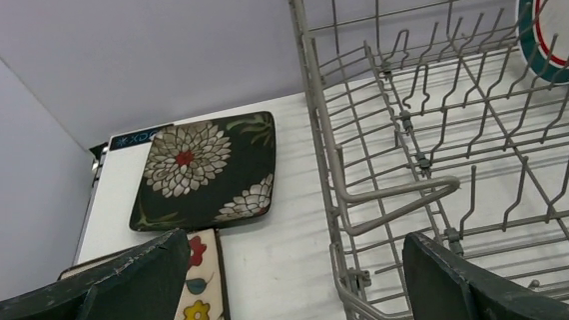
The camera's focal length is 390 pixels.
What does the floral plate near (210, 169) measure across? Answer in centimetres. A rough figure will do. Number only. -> 19
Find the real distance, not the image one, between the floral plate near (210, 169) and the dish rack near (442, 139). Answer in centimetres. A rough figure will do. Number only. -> 32
